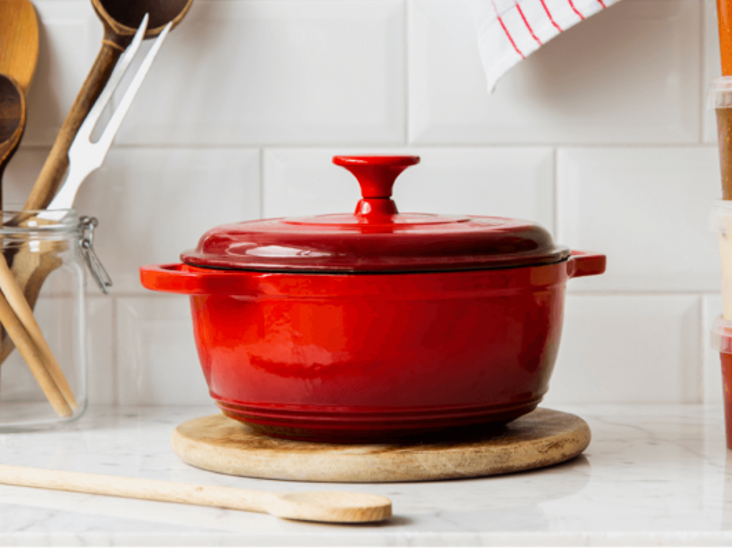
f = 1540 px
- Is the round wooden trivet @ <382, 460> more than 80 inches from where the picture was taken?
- no
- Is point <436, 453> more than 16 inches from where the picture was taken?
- yes
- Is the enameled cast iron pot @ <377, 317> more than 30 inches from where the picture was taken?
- yes
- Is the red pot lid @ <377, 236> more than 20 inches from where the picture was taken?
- yes
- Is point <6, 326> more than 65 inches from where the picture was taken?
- no
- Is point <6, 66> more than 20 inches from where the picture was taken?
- yes
